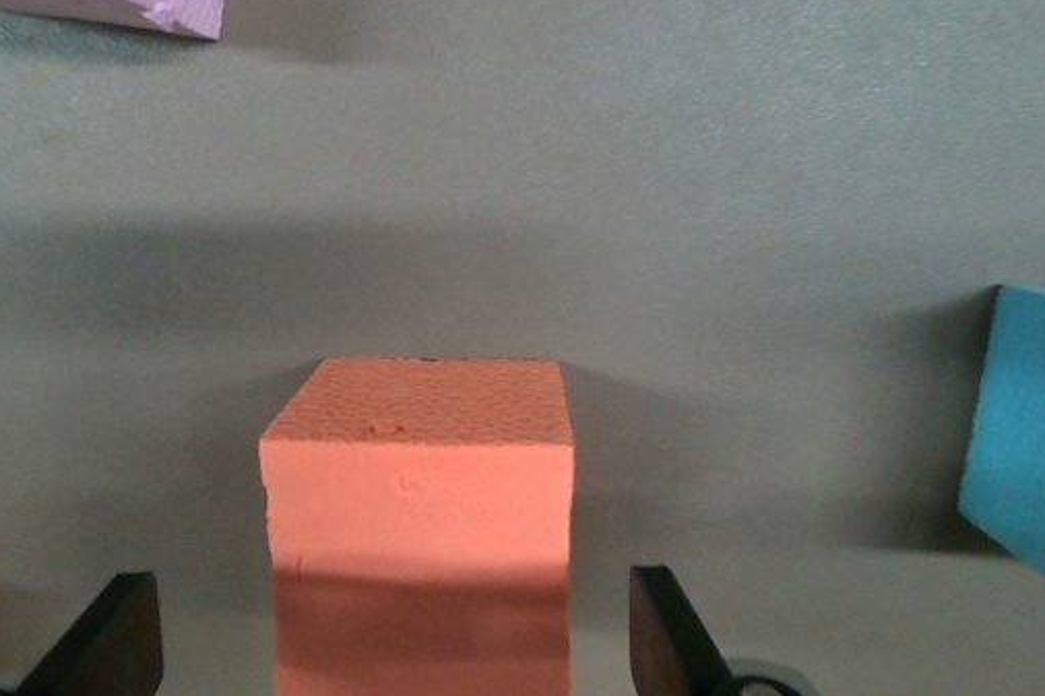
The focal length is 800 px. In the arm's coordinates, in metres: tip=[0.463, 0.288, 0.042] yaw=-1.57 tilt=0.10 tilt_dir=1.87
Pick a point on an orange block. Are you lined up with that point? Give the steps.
Orange block: pixel (418, 476)
Where the gripper would land: (395, 579)
Offset right in the image ~ 0.007 m
Offset up in the image ~ 0.027 m
Image right, in the arm's axes = (cos(yaw), sin(yaw)) = (cos(-1.57), sin(-1.57)) = (0.001, -1.000)
Image up, in the arm's axes = (-sin(yaw), cos(yaw)) = (1.000, 0.001)
Move = offset right * image right + offset up * image up = 0.007 * (0.001, -1.000) + 0.027 * (1.000, 0.001) = (0.027, -0.007) m
Goal = tip + move = (0.463, 0.288) + (0.027, -0.007) = (0.490, 0.281) m
Distance to move = sqrt(0.027**2 + (-0.007)**2) = 0.028 m
Lined up (within 0.02 m)? 0.028 >= 0.02, so no
